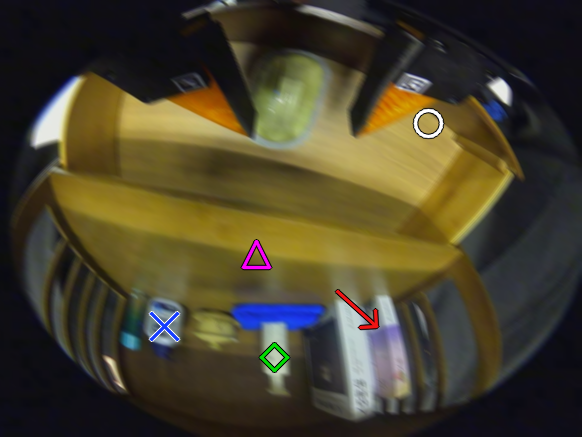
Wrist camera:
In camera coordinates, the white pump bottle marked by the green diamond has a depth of twenty-five centimetres.
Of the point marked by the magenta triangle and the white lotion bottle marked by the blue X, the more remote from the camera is the white lotion bottle marked by the blue X.
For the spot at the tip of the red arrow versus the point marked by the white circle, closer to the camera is the point marked by the white circle.
